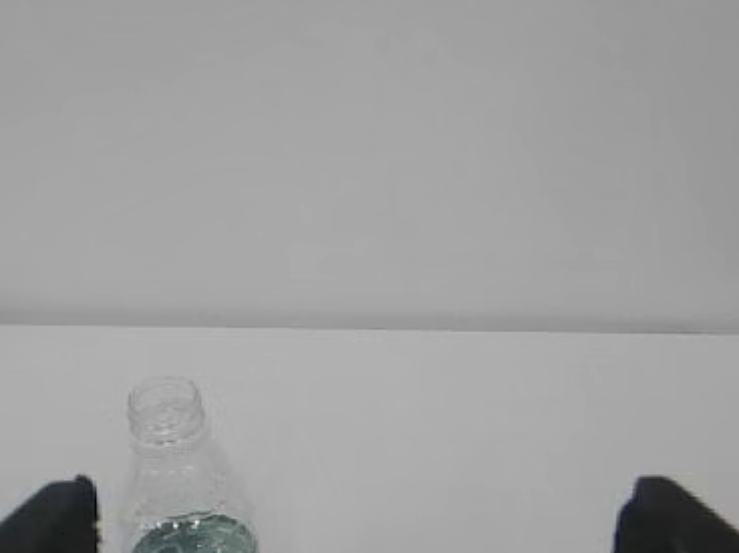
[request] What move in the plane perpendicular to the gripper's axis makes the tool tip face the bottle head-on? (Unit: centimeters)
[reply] 6.2 left / 19.0 down
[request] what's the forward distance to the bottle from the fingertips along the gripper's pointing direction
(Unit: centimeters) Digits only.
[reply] 23.4
